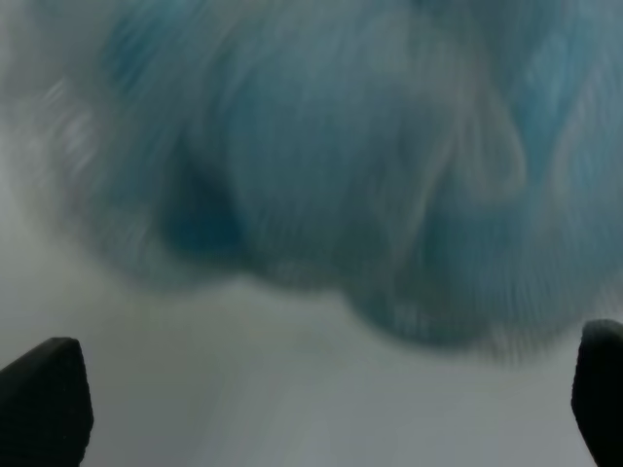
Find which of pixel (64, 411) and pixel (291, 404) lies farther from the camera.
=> Pixel (291, 404).
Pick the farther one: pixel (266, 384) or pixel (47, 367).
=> Pixel (266, 384).
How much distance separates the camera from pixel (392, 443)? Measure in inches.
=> Approx. 13.3 inches.
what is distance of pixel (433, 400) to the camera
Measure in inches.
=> Approx. 13.5 inches.
